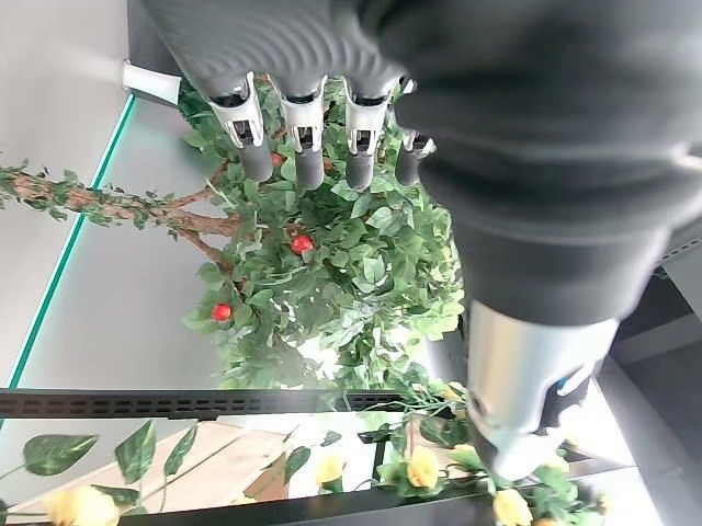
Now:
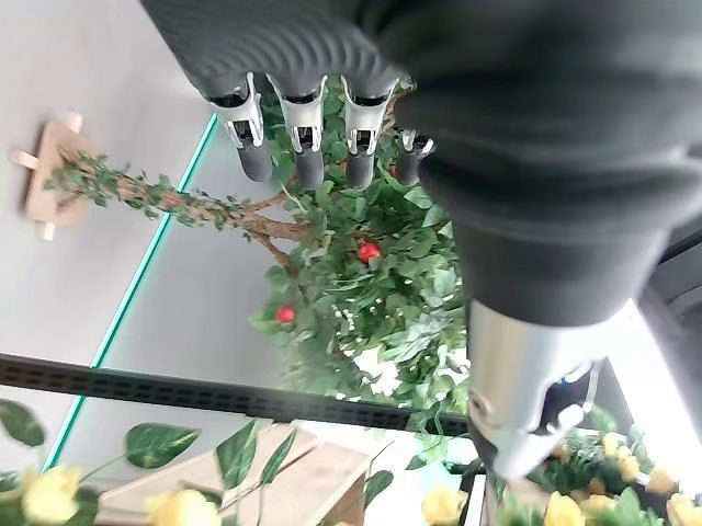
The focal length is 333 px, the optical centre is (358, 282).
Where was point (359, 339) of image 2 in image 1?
[301, 329]
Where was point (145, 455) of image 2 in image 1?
[44, 463]
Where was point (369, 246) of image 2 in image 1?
[301, 238]
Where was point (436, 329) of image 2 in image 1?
[368, 313]
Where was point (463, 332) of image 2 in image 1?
[396, 315]
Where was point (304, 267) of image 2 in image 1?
[239, 263]
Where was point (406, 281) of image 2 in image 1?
[341, 270]
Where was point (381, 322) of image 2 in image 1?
[321, 311]
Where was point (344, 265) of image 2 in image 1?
[279, 258]
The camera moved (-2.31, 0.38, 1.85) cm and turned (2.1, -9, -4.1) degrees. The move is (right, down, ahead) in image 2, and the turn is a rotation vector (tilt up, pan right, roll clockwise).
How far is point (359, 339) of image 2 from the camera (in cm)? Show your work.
In image 1: (301, 329)
Lens distortion: small
Without the rotation = (301, 329) rotated by (-2.1, 9, 4.1) degrees = (350, 338)
Disparity in x = 350 − 359 = -9 px, too small to triangulate
Depth ≈ 68.3 cm
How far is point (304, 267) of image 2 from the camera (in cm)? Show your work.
In image 1: (239, 263)
Lens distortion: small
Without the rotation = (239, 263) rotated by (-2.1, 9, 4.1) degrees = (297, 270)
Disparity in x = 297 − 304 = -7 px, too small to triangulate
Depth ≈ 79.4 cm
